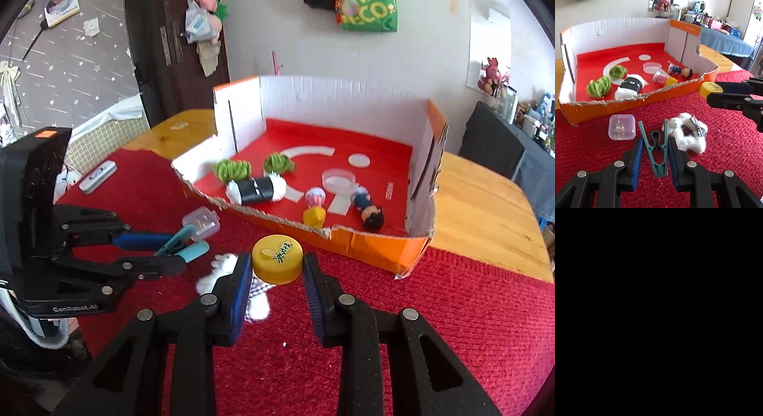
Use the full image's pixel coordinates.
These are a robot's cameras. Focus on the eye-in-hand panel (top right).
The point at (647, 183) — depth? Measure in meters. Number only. 0.115
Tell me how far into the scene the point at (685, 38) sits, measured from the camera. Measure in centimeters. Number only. 28.5
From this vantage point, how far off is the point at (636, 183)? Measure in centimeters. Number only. 6.9
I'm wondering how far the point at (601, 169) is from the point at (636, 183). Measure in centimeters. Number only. 7.2
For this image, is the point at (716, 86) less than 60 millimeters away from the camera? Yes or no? No
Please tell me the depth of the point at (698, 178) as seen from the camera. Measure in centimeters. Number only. 6.3
